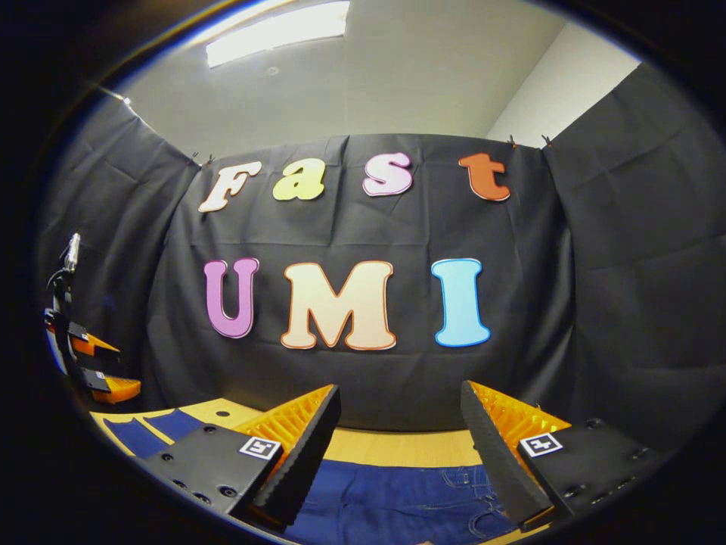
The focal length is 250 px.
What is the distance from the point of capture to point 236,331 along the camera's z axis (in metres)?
0.72

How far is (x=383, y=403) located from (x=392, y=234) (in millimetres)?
581

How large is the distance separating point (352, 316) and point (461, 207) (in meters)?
0.52

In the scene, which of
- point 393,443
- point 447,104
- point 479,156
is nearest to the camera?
point 393,443

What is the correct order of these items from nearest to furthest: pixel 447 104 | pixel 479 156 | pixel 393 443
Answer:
pixel 393 443
pixel 479 156
pixel 447 104

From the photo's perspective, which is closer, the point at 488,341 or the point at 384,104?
the point at 488,341

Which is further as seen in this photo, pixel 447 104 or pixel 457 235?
pixel 447 104

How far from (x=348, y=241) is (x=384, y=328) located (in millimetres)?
316

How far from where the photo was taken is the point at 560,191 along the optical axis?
2.198 ft

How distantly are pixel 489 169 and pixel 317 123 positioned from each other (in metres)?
1.51

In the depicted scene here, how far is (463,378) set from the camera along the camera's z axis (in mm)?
595

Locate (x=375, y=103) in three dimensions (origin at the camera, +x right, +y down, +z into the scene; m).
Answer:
(0.020, -1.423, 1.376)

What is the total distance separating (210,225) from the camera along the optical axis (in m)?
0.86

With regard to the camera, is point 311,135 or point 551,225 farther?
point 311,135

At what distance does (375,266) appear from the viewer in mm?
704

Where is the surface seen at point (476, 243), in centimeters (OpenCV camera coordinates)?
(34.5, -10.5, 67.9)

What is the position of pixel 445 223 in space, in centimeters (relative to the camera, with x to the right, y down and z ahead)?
(25.2, -17.6, 70.9)

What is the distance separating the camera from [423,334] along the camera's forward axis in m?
0.64

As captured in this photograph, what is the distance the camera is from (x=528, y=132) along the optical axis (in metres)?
0.96

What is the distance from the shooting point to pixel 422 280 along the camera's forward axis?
0.67 m

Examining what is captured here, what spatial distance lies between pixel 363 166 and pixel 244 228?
51.5 cm

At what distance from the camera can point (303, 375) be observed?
2.168 ft

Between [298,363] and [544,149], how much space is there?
1409 mm
